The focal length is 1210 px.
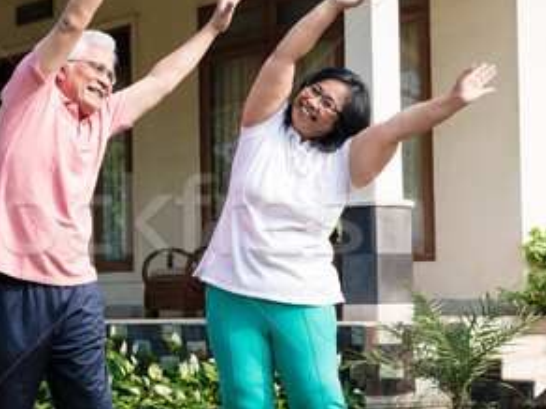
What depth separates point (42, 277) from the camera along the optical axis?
3.65 meters

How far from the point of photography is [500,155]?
25.7ft

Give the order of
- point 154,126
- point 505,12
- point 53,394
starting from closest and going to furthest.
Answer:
point 53,394, point 505,12, point 154,126

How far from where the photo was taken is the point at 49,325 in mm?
3648

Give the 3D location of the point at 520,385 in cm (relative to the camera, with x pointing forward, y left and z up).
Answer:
(663, -132, -97)

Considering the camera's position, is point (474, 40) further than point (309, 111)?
Yes

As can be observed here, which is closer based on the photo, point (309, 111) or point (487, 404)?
point (309, 111)

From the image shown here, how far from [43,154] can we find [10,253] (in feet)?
1.05

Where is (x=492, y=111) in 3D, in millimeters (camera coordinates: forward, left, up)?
(7912, -1396, 596)

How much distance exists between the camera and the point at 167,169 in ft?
33.0

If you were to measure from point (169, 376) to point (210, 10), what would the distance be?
12.1ft

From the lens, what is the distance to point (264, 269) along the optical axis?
3.87 meters

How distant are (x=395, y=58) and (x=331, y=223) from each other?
3.14m

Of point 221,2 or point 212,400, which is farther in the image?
point 212,400

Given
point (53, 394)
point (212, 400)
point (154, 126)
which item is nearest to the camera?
point (53, 394)

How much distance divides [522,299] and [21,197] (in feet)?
15.2

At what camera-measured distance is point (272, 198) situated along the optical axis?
3.89 meters

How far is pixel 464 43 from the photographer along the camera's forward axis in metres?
8.10

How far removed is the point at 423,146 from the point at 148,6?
310 centimetres

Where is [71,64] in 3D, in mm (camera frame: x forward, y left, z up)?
(3809, 635, 445)

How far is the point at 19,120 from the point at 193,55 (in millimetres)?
714

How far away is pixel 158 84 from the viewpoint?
13.2 ft

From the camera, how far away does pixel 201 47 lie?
4090 millimetres
